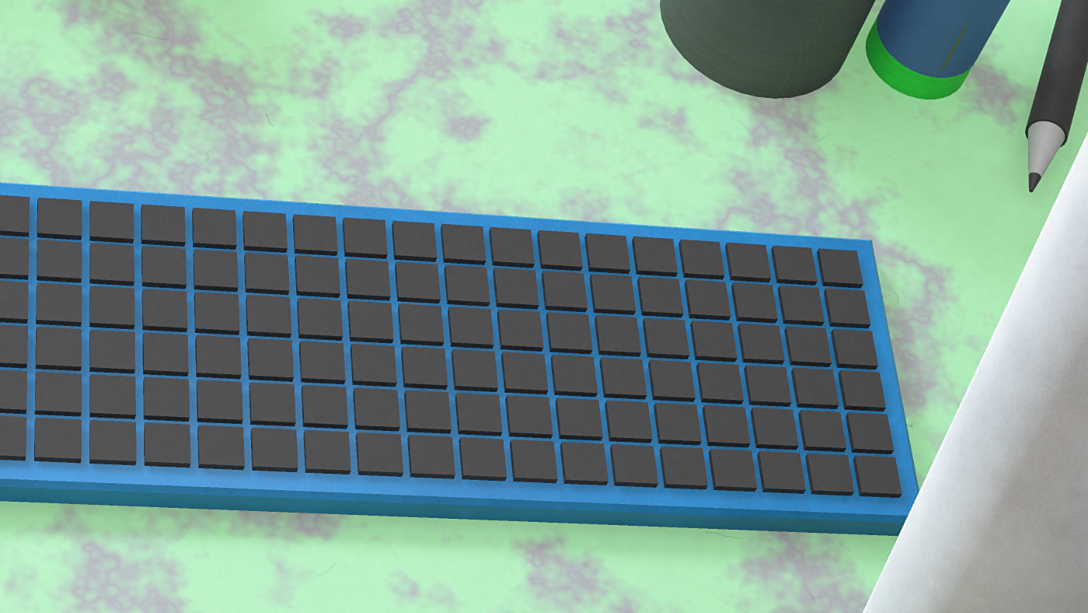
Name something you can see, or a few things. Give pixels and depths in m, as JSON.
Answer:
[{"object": "keyboard", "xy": [443, 366], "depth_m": 1.028}]

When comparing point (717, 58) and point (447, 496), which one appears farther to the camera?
point (717, 58)

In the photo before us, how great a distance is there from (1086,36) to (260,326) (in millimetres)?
403

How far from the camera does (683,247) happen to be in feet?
3.564

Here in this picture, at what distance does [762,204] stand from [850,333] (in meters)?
0.077

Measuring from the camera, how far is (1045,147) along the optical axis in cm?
116.5

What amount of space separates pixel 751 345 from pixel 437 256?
12.4 centimetres

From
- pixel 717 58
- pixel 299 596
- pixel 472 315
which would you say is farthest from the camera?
pixel 717 58

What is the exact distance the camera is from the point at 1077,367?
2.104 feet

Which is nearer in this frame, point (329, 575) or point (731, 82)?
point (329, 575)

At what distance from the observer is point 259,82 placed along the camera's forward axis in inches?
43.49

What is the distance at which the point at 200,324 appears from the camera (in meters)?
1.014

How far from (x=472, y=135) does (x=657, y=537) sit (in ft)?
0.620

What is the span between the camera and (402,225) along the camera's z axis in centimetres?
106.0

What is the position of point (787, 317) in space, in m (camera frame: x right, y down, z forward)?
(0.094, 0.004, 1.079)

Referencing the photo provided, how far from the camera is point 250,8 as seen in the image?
1125 mm

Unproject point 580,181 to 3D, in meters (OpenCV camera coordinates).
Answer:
(0.015, -0.050, 1.115)

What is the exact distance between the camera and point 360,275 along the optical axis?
104.3cm
